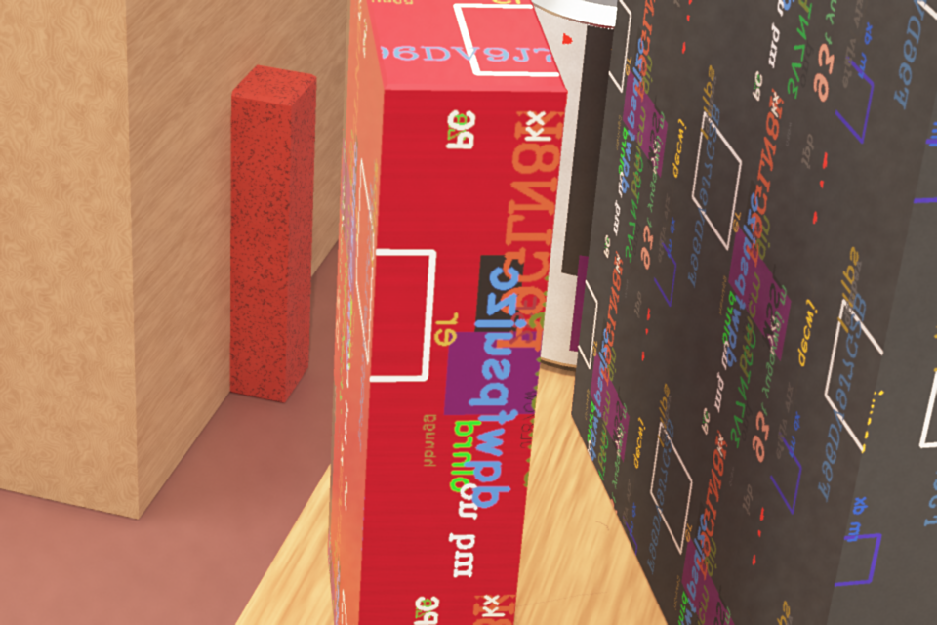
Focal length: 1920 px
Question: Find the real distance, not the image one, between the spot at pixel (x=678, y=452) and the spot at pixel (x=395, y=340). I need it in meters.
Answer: 0.130m

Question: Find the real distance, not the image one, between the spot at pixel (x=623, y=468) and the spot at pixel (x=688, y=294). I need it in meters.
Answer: 0.079m

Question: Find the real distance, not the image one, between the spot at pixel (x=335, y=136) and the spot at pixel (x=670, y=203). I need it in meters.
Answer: 1.724m

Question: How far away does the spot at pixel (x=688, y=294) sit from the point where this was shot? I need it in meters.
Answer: 0.471m

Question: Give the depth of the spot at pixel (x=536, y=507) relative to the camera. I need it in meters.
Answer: 0.543m

